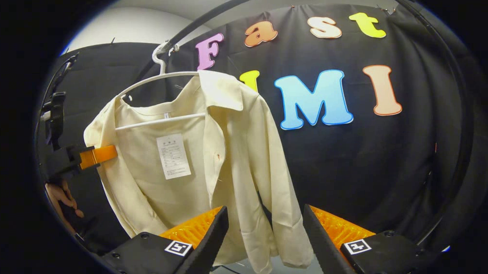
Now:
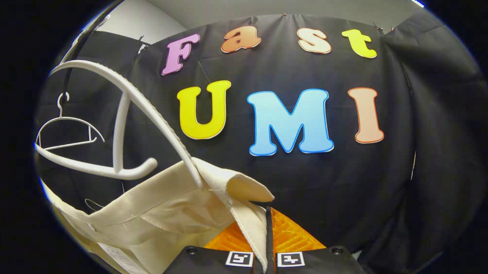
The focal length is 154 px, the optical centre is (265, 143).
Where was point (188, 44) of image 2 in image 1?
[214, 43]
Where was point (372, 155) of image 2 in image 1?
[393, 126]
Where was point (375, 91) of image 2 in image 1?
[389, 67]
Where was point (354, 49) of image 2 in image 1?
[363, 31]
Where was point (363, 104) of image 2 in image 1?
[378, 80]
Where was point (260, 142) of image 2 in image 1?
[289, 118]
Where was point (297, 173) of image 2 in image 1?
[323, 143]
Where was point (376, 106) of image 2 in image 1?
[391, 81]
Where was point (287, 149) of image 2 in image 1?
[312, 122]
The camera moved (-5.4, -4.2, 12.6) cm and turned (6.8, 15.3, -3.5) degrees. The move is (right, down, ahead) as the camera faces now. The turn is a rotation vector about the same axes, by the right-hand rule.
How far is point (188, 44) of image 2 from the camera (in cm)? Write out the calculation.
Match in image 1: (214, 43)
Lens distortion: too large to triangulate
Depth by eye ≈ 68.8 cm
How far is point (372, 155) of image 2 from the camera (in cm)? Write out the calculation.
Match in image 1: (393, 126)
Lens distortion: too large to triangulate
Depth by eye ≈ 59.1 cm
